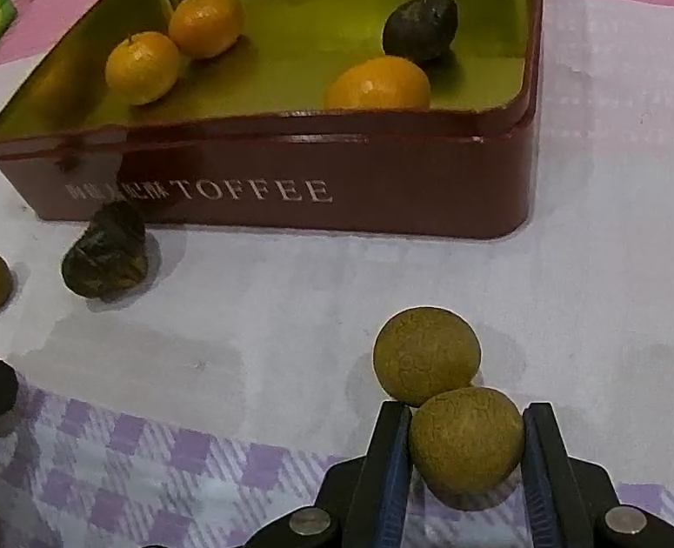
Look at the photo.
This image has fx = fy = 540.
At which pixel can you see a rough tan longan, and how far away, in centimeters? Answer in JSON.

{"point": [465, 447], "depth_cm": 10.3}

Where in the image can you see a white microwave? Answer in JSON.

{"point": null}

